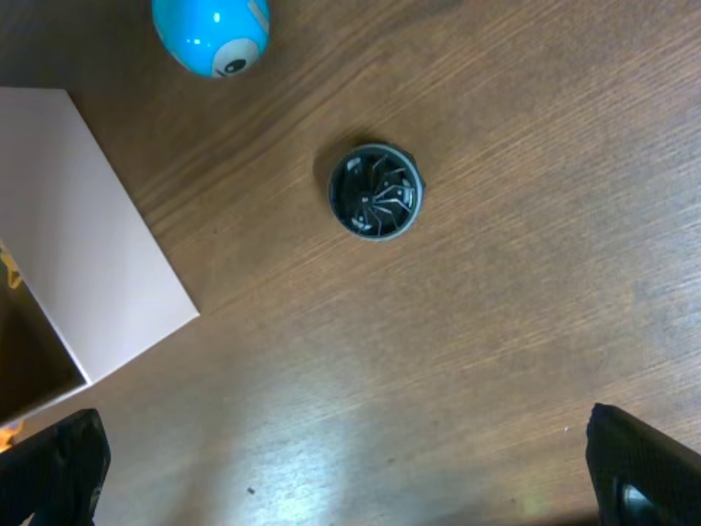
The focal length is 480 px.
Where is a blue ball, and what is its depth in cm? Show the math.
Location: (211, 29)
Opposite edges: (161, 38), (267, 38)
Apparent size = 267 - 161 = 106 px
Physical size ≈ 5.4 cm
Distance = focal length * physical size / apparent size = 480 * 5.4 / 106 = 24.5 cm
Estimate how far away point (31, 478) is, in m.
0.07
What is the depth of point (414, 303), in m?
0.29
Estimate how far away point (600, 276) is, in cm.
25.2
